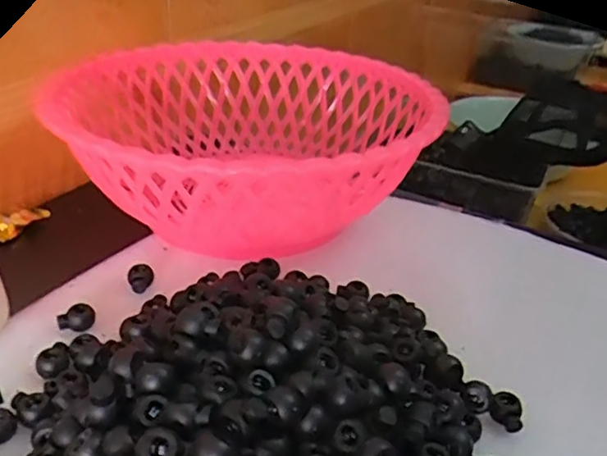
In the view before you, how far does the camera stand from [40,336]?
377mm

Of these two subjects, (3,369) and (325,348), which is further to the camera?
(3,369)

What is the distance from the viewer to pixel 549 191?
112.2cm

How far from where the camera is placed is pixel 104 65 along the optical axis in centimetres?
55.0

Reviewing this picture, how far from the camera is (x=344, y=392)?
28.0cm

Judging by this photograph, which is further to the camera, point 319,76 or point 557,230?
point 557,230

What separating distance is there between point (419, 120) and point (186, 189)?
8.22 inches

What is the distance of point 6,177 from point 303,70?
29.3 cm

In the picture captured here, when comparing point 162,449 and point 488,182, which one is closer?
point 162,449

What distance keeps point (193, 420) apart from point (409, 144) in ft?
0.791

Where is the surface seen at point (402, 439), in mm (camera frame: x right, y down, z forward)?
(46, 99, 293)

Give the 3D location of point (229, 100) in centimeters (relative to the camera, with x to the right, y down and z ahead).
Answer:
(-7.5, -12.9, 62.9)

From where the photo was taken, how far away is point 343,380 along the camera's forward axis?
11.10 inches

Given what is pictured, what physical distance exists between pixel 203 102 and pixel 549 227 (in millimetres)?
696

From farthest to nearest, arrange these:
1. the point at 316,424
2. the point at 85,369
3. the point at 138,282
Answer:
the point at 138,282 > the point at 85,369 > the point at 316,424

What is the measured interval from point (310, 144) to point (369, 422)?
0.365 m

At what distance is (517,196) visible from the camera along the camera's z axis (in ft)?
3.006

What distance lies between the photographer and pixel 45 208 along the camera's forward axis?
0.514 metres

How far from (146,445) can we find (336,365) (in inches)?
3.78

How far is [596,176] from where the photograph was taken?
41.00 inches

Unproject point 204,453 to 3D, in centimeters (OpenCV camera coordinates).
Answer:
(-3.9, 8.9, 24.5)

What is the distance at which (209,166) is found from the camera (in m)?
0.361

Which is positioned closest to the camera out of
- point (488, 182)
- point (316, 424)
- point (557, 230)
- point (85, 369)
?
point (316, 424)
